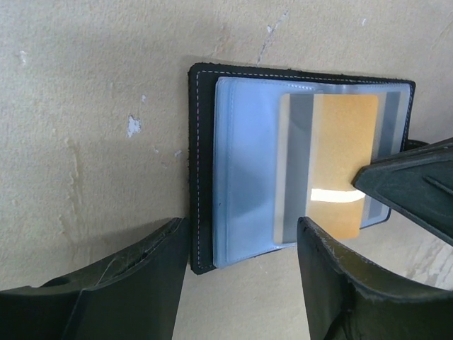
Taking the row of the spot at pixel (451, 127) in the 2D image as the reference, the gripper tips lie below it.
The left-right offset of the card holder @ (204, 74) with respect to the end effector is 0.016m to the left.
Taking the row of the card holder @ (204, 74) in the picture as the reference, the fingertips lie below it.
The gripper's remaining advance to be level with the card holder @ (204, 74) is 0.039m.
